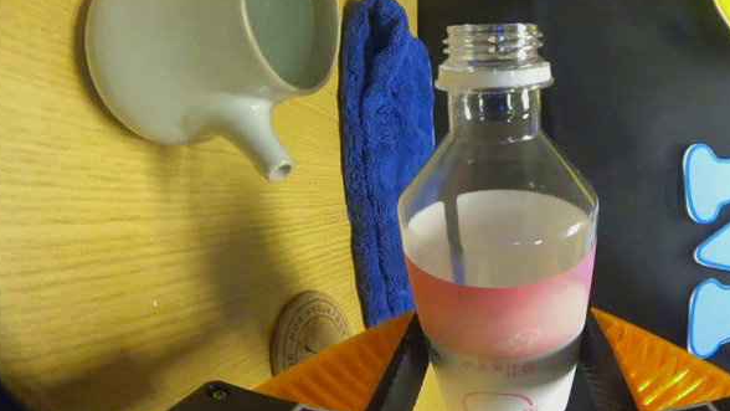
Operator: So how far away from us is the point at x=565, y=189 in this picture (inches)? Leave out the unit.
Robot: 3.6
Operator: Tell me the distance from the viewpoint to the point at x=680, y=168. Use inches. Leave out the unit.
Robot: 15.4
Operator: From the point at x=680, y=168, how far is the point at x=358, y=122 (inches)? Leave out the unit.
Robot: 16.6
